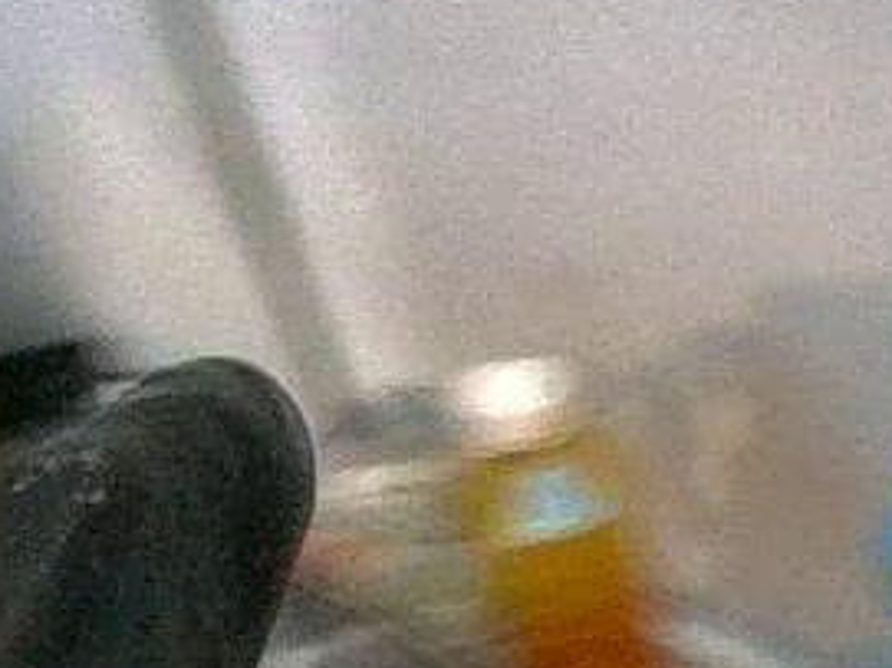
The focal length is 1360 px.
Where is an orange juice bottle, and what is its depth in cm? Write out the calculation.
Location: (541, 468)
Edge pixels: (485, 569), (631, 541)
Apparent size = √((631 - 485)² + (569 - 541)²) = 149 px
Actual size ≈ 4.9 cm
Depth = focal length · actual size / apparent size = 1360 · 4.9 / 149 = 44.7 cm
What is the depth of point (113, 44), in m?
0.570
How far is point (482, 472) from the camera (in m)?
0.444
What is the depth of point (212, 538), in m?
0.085
